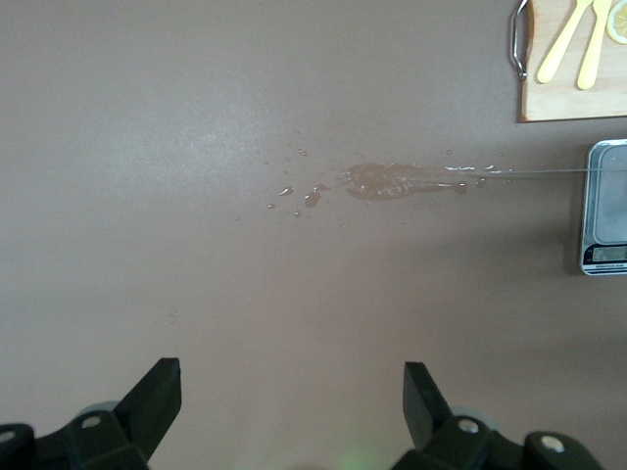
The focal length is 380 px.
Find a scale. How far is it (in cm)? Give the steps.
Position in the image: (603, 230)
Opposite edges: (603, 141), (603, 274)
Span in pixels = 274 − 141 = 133 px
True span ≈ 20.1 cm
Distance from the camera = focal length × true span / span in pixels = 380 × 20.1 / 133 = 57.4 cm
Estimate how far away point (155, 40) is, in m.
0.547
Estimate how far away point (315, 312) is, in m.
0.629
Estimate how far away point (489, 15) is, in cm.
53.0
